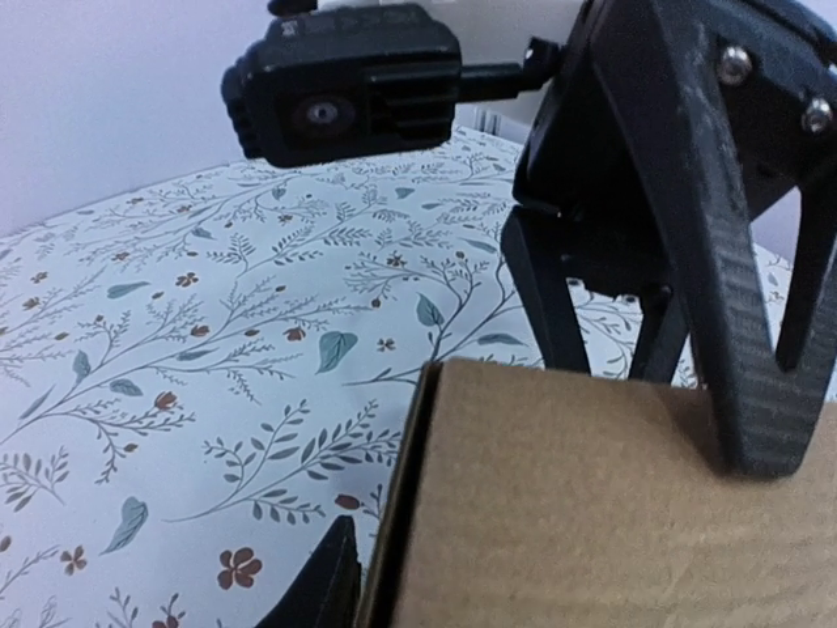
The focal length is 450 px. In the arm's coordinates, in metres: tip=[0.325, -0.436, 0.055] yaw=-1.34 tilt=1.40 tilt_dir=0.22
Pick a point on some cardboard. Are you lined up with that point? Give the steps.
Cardboard: at (559, 497)
Spot straight below the gripper: (416, 537)
Gap right in the picture ≈ 0.014 m
Gap up in the picture ≈ -0.021 m, ignoring height (the point only appears above the landing spot because of the viewpoint)
Picture right, in the arm's axes = (cos(yaw), sin(yaw)) = (cos(-1.34), sin(-1.34)) = (0.229, -0.973)
Picture up, in the arm's axes = (-sin(yaw), cos(yaw)) = (0.973, 0.229)
Move = gap right × picture right + gap up × picture up = 0.014 × (0.229, -0.973) + (-0.021) × (0.973, 0.229) = (-0.017, -0.018) m
Target = tip + move = (0.325, -0.436) + (-0.017, -0.018) = (0.308, -0.454) m
Length of the move = √((-0.017)² + (-0.018)²) = 0.025 m
Lined up (within 0.02 m)? 0.025 ≥ 0.02, so no
